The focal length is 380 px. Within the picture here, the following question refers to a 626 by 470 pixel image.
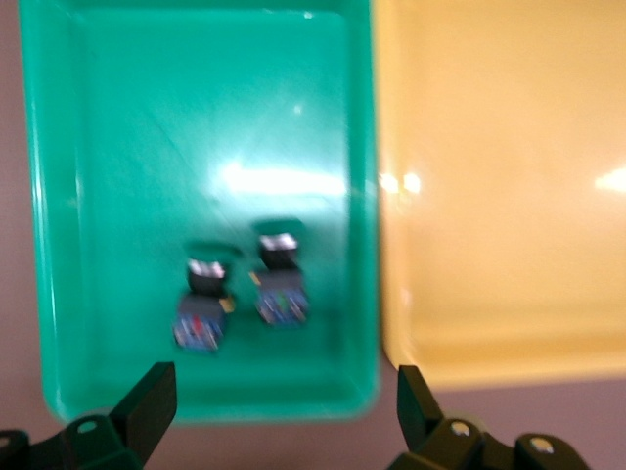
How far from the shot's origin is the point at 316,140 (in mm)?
300

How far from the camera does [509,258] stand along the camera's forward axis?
0.315 metres

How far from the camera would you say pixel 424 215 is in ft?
1.013

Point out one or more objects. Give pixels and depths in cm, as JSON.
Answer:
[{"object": "yellow tray", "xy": [509, 195], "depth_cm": 31.0}]

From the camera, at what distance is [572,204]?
0.313m

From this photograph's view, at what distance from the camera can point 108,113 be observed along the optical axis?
0.292 metres

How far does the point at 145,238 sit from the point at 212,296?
2.96 inches

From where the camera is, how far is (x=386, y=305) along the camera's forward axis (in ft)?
0.941

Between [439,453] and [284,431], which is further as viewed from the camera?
[284,431]

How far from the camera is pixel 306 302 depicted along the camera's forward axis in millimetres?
309

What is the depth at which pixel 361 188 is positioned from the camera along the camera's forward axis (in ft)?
0.956

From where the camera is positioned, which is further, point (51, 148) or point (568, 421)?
point (568, 421)

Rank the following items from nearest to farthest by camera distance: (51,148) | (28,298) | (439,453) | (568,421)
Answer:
(439,453), (51,148), (28,298), (568,421)

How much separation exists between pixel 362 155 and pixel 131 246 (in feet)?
0.641

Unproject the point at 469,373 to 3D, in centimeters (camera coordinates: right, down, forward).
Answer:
(12.1, 10.8, 29.6)

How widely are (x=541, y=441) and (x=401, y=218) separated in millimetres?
197

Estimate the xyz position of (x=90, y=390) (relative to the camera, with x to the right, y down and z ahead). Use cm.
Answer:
(-18.0, 12.3, 29.9)

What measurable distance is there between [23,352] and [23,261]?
74 millimetres
